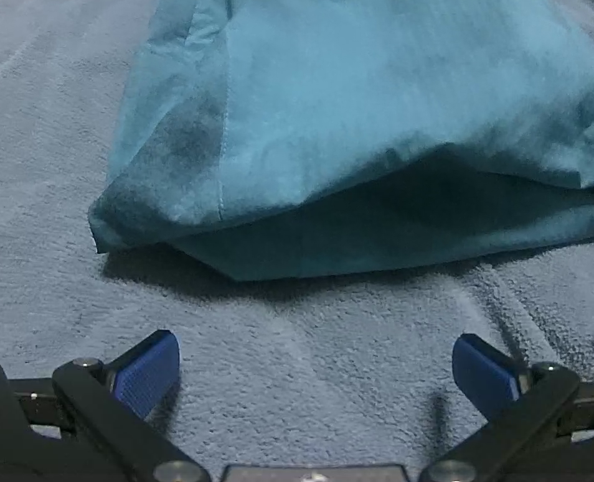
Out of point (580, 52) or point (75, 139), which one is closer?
point (580, 52)

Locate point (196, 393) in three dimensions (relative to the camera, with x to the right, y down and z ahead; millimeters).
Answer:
(-38, 58, 164)

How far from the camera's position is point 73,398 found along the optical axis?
0.079m

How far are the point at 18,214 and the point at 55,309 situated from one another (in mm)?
66

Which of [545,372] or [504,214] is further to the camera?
[504,214]

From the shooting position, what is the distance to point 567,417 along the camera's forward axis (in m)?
0.079

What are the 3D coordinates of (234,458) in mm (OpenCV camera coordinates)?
(-22, 78, 151)

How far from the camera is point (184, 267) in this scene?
0.644 ft

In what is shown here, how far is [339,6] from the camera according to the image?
0.205 m

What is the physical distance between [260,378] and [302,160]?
82 millimetres

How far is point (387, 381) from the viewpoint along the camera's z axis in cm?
16.8

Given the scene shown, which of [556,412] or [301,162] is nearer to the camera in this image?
[556,412]

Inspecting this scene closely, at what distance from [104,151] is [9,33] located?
0.716 feet

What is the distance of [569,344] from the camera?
17.0cm

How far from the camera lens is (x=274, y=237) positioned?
180 millimetres

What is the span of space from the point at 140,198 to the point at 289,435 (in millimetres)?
103

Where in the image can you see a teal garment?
(364,79)

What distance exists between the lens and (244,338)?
0.178 meters
